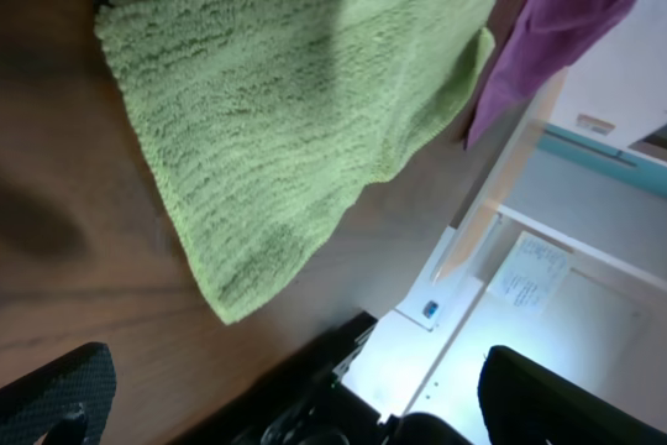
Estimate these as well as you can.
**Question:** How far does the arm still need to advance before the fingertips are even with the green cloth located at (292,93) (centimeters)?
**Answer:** 8.1 cm

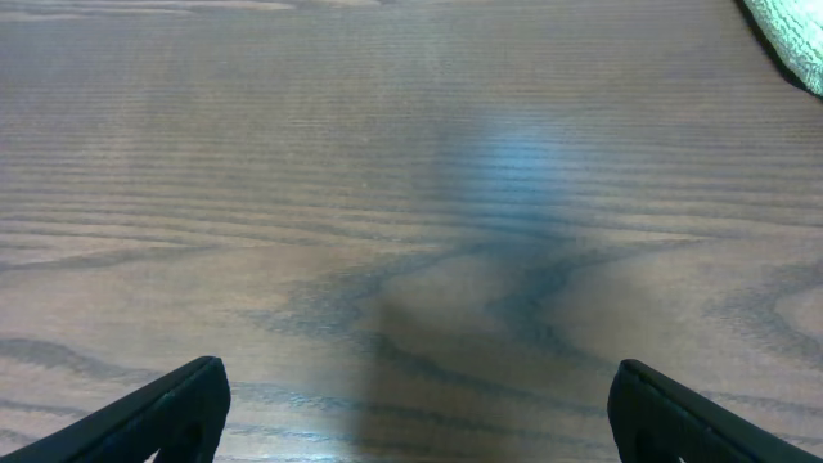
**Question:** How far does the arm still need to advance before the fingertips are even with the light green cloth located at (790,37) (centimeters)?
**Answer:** 18.9 cm

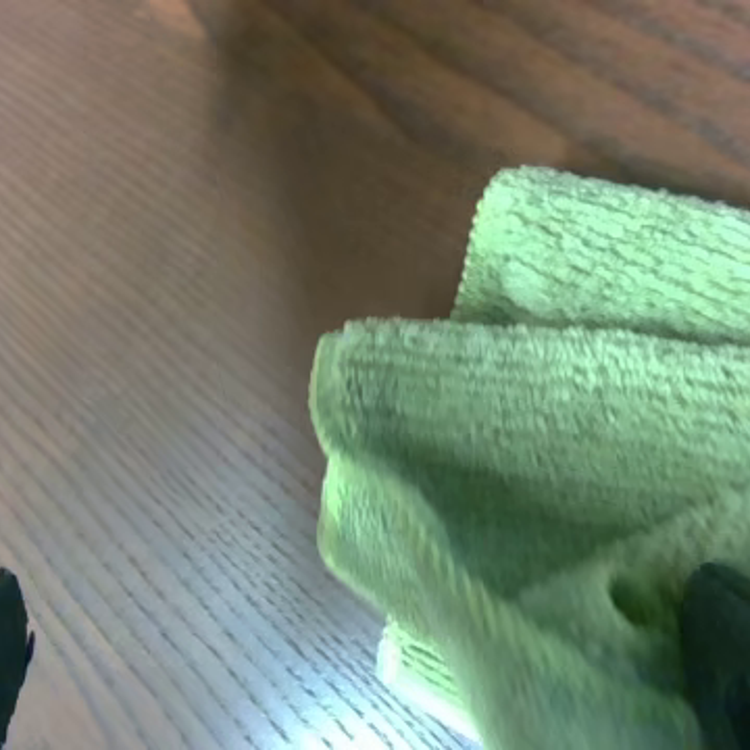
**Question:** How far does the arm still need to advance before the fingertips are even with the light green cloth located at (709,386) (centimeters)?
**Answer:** 2.6 cm

